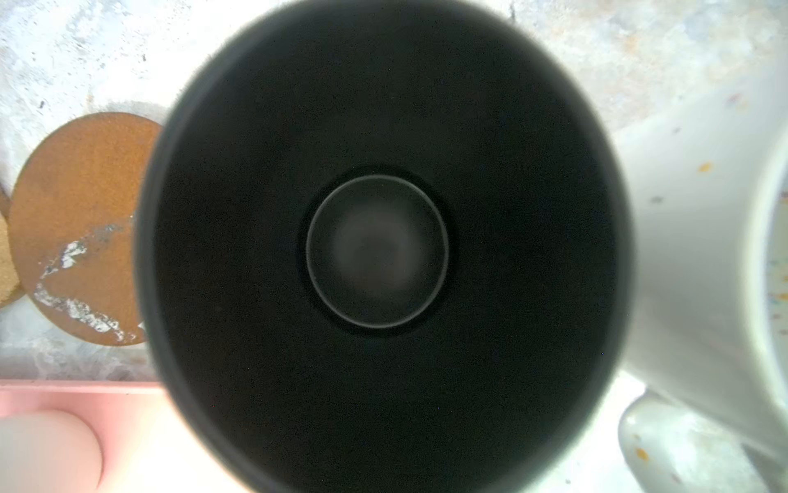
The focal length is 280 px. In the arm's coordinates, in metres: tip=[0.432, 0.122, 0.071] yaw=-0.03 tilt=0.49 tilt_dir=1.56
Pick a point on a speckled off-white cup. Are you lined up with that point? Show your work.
Speckled off-white cup: pixel (703, 256)
Going straight down, the gripper lands at: (379, 348)
Error right in the image ≈ 0.062 m
Error up in the image ≈ 0.048 m
Image right, in the arm's axes = (cos(yaw), sin(yaw)) = (cos(-0.03), sin(-0.03)) = (1.000, -0.030)
Image up, in the arm's axes = (-sin(yaw), cos(yaw)) = (0.030, 1.000)
Move = error right × image right + error up × image up = 0.062 × (1.000, -0.030) + 0.048 × (0.030, 1.000) = (0.063, 0.046) m
Target = tip + move = (0.432, 0.122) + (0.063, 0.046) = (0.495, 0.168) m
Distance to move = √(0.063² + 0.046²) = 0.078 m
Lined up (within 0.02 m)? 0.078 ≥ 0.02, so no
